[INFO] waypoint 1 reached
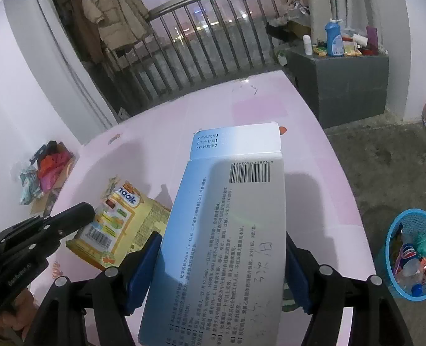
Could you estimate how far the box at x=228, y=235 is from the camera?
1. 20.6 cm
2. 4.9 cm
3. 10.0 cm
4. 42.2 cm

3

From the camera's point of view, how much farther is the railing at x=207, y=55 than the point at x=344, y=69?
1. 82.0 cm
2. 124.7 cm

2

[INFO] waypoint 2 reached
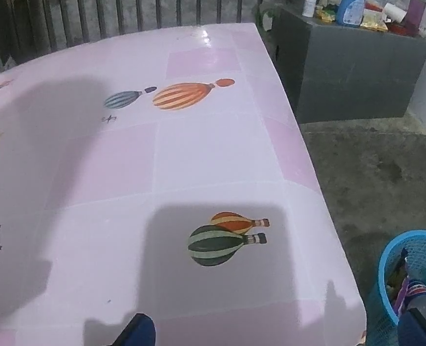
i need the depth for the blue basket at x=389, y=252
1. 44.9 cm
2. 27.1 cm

1

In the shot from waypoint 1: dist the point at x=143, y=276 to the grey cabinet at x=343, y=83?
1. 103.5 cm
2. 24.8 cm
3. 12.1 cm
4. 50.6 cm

1

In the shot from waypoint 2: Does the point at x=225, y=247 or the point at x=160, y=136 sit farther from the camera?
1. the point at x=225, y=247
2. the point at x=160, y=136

2

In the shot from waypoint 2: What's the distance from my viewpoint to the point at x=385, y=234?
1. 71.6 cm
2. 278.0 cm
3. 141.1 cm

1

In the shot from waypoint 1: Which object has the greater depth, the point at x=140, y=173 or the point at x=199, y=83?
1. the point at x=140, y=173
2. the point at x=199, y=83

2

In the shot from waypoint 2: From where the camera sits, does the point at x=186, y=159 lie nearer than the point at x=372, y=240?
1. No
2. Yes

2

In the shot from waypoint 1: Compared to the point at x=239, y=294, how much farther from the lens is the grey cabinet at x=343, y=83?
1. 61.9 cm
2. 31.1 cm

1

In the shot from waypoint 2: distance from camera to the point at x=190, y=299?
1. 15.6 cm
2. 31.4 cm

1

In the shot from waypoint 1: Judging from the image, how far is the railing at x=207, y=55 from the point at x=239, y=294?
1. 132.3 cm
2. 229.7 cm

2

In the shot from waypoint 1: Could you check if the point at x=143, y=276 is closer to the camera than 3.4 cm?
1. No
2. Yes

1

